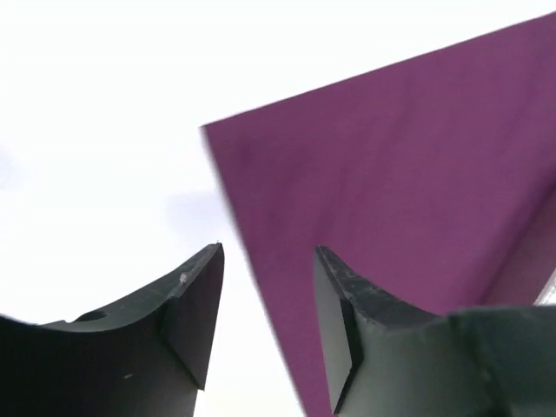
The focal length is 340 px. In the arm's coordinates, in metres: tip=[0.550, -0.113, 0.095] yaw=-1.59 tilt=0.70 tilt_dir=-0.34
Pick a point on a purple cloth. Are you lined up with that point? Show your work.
Purple cloth: at (413, 165)
Where the gripper would land if it went straight down: (242, 213)
Offset right in the picture ≈ 0.122 m
Offset up in the picture ≈ 0.028 m
Picture right, in the arm's axes = (cos(yaw), sin(yaw)) = (cos(-1.59), sin(-1.59)) = (-0.019, -1.000)
Picture up, in the arm's axes = (-sin(yaw), cos(yaw)) = (1.000, -0.019)
Move = offset right × picture right + offset up × picture up = 0.122 × (-0.019, -1.000) + 0.028 × (1.000, -0.019) = (0.026, -0.123) m
Target = tip + move = (0.550, -0.113) + (0.026, -0.123) = (0.576, -0.236) m
Length of the move = √(0.026² + (-0.123)²) = 0.126 m
Lined up (within 0.02 m)? 0.126 ≥ 0.02, so no
